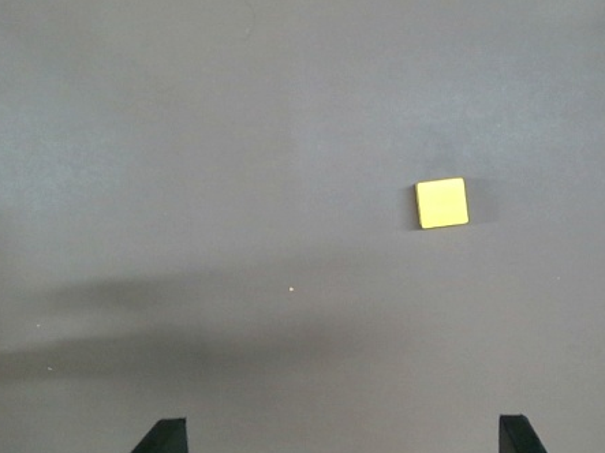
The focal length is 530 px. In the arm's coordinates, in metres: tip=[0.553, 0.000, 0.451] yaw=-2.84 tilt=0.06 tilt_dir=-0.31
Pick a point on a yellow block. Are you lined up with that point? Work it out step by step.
Yellow block: pixel (440, 198)
Where the gripper would land: (384, 252)
Error right in the picture ≈ 0.064 m
Error up in the picture ≈ 0.063 m
Picture right, in the arm's axes = (cos(yaw), sin(yaw)) = (cos(-2.84), sin(-2.84)) = (-0.955, -0.297)
Picture up, in the arm's axes = (-sin(yaw), cos(yaw)) = (0.297, -0.955)
Move = error right × picture right + error up × picture up = 0.064 × (-0.955, -0.297) + 0.063 × (0.297, -0.955) = (-0.042, -0.079) m
Target = tip + move = (0.553, 0.000) + (-0.042, -0.079) = (0.511, -0.079) m
Length of the move = √((-0.042)² + (-0.079)²) = 0.089 m
Lined up (within 0.02 m)? 0.089 ≥ 0.02, so no
